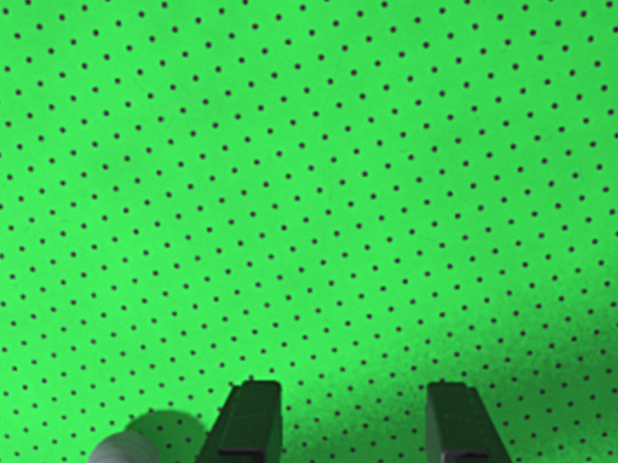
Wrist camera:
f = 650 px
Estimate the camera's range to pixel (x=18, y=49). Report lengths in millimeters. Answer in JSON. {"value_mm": 356}
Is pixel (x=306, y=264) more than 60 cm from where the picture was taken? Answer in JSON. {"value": false}
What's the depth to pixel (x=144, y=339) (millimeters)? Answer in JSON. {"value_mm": 401}
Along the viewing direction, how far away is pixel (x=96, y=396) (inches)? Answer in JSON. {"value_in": 16.3}
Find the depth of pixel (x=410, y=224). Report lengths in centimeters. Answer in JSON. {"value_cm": 36.5}
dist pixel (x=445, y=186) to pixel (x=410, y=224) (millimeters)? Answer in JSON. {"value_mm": 29}
